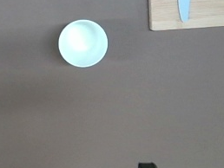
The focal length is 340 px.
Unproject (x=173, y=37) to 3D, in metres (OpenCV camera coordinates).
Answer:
(0.109, -0.085, 0.624)

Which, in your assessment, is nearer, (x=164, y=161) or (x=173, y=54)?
(x=173, y=54)

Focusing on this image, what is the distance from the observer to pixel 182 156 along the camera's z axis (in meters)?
0.686

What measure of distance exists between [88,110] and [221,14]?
0.293 m

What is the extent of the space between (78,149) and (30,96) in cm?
13.8

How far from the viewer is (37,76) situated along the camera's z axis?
613mm

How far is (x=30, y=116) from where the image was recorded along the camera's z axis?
63.0 centimetres

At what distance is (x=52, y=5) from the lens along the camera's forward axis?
1.914 ft

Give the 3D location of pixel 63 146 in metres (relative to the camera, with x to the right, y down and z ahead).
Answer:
(-0.094, 0.120, 0.654)

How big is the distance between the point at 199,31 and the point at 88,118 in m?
0.257

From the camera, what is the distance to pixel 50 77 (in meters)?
0.616

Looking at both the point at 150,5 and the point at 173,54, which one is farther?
the point at 173,54

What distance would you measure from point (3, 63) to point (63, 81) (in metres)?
0.114

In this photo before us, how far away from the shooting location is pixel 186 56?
63.6cm

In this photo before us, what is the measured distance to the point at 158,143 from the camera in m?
0.673

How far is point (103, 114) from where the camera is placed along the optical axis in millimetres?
646

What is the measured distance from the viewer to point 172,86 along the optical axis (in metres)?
0.647

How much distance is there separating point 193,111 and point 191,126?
0.029 meters

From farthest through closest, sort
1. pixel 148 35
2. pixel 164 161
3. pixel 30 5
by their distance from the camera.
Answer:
pixel 164 161
pixel 148 35
pixel 30 5

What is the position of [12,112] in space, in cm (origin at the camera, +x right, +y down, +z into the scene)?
(-18.8, 5.4, 62.4)

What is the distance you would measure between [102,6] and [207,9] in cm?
18.2

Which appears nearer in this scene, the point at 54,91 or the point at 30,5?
the point at 30,5

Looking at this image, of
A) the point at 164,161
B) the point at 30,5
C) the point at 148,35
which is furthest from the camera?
the point at 164,161
